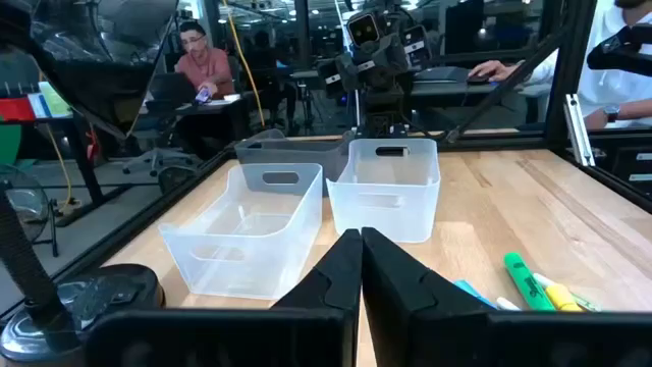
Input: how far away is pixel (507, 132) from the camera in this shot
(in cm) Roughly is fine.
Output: 74 cm.
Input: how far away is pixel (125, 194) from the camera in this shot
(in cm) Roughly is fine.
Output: 278 cm.
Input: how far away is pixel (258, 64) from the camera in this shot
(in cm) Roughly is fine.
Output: 296 cm.
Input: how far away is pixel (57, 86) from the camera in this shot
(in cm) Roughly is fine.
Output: 24 cm.
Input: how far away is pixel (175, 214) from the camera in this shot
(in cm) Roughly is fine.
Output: 54 cm.
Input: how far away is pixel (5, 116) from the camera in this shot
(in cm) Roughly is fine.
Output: 216 cm.
